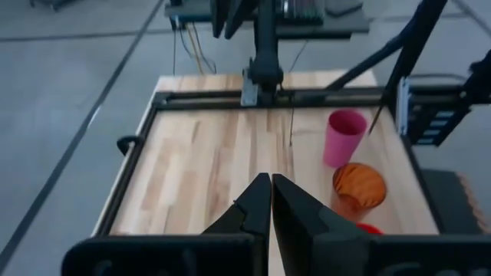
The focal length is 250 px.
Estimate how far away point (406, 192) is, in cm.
56.4
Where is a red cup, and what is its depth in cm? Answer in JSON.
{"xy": [347, 122], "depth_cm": 57.8}
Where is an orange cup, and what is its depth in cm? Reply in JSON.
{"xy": [358, 183], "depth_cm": 44.6}
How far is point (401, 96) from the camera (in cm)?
66.2
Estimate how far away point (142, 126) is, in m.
0.76
